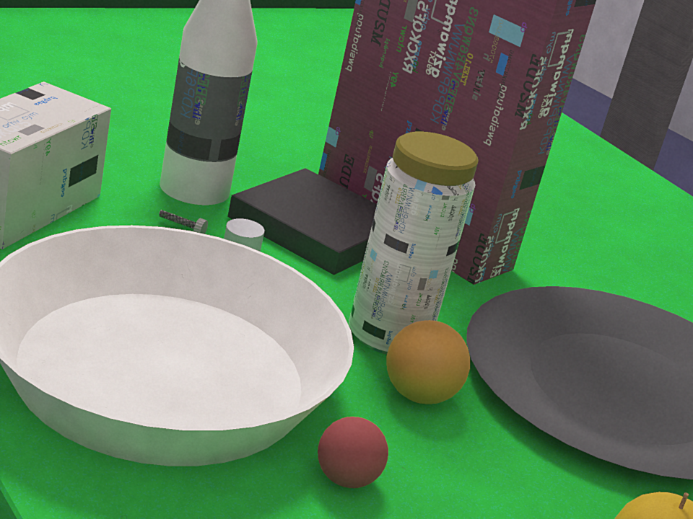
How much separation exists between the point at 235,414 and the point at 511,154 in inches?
12.53

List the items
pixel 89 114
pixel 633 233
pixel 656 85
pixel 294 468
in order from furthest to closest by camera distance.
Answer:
pixel 656 85 → pixel 633 233 → pixel 89 114 → pixel 294 468

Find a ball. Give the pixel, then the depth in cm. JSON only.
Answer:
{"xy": [428, 362], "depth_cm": 84.5}

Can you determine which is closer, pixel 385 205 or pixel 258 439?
pixel 258 439

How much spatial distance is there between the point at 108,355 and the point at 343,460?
186 millimetres

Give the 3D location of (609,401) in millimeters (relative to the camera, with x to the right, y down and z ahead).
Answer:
(189, 102, 923)

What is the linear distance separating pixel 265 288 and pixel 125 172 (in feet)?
0.786

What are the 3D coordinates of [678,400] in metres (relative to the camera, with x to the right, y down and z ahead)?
(0.244, 0.104, 0.945)

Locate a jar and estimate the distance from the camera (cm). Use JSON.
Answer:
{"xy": [413, 236], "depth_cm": 87.4}

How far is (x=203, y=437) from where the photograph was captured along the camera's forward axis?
2.412 ft

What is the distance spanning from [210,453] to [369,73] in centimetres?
42.6

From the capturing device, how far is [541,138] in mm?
1012

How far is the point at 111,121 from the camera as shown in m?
1.180

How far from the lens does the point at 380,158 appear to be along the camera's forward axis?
3.560ft

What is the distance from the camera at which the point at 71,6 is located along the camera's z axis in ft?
4.666

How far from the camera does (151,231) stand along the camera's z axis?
0.922m

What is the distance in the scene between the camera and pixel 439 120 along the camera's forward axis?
1.032 metres

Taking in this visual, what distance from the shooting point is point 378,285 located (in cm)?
89.9

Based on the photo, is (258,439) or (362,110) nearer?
(258,439)
